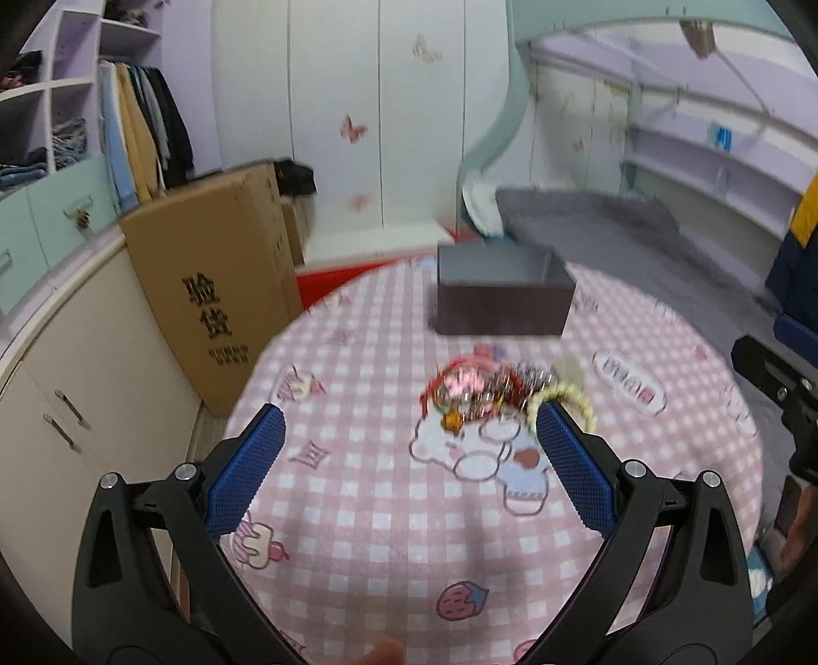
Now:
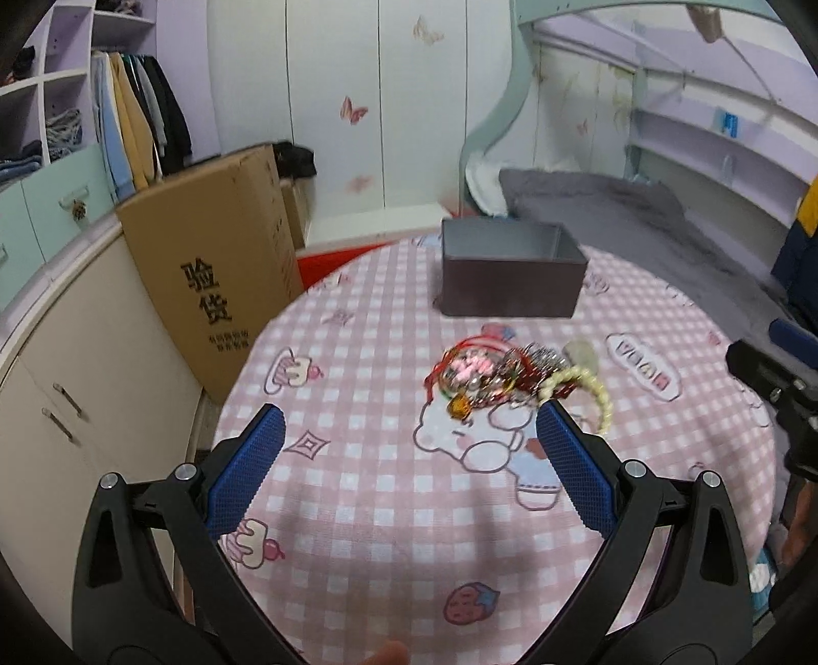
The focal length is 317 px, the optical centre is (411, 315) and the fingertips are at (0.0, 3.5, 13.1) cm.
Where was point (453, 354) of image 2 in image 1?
[447, 372]
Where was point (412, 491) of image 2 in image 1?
[408, 498]
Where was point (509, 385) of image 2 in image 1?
[498, 401]
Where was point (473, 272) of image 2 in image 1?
[466, 296]
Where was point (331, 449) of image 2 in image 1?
[332, 459]
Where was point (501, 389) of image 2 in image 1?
[491, 404]
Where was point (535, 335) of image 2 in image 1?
[524, 354]
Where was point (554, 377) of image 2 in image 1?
[541, 393]
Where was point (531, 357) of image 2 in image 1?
[520, 375]
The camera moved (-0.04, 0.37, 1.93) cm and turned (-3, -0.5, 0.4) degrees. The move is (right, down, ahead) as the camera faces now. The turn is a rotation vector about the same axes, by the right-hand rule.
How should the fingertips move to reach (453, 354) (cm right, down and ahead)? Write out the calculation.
Match in image 1: (447, 372)
Lens distortion: small
Corrected for the turn = (447, 372) rotated by (3, 0.5, -0.4) degrees = (450, 355)
Parallax in x = 450 - 453 = -3 px, too small to triangulate
Depth by eye ≈ 25.1 cm
Right of the camera = (x - centre x) * depth / focal length = (453 - 411) * 25.1 / 317 = 3.3 cm
Down from the camera = (y - centre y) * depth / focal length = (354 - 315) * 25.1 / 317 = 3.1 cm
From the fingertips = (right, down, depth) - fingertips = (3.3, 3.1, 25.1) - (0.0, 3.5, 13.1) = (3.3, -0.4, 12.0) cm
Between the fingers? no
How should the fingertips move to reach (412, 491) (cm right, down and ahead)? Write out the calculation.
Match in image 1: (408, 498)
Lens distortion: too large to triangulate
Depth by eye ≈ 17.6 cm
Right of the camera ≈ 0.0 cm
Down from the camera ≈ 11.0 cm
From the fingertips = (right, down, depth) - fingertips = (0.0, 11.0, 17.6) - (0.0, 3.5, 13.1) = (0.0, 7.5, 4.5) cm
Between the fingers? no
